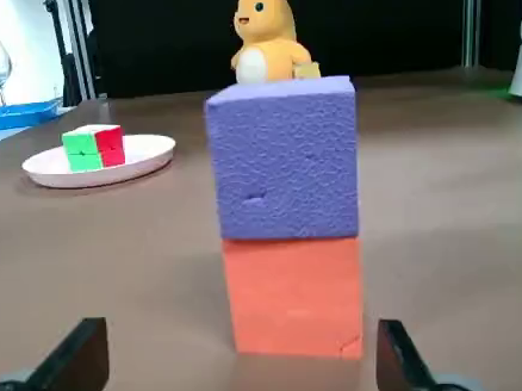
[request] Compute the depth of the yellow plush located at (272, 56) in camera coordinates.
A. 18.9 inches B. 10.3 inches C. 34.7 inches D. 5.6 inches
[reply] C. 34.7 inches
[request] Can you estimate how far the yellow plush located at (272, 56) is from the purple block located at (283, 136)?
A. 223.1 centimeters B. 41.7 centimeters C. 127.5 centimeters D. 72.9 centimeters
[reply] D. 72.9 centimeters
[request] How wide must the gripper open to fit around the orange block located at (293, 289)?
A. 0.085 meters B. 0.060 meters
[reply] B. 0.060 meters
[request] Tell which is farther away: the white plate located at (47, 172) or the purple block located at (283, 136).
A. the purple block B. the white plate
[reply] B. the white plate
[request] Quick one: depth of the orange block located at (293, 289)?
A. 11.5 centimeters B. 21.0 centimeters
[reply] B. 21.0 centimeters
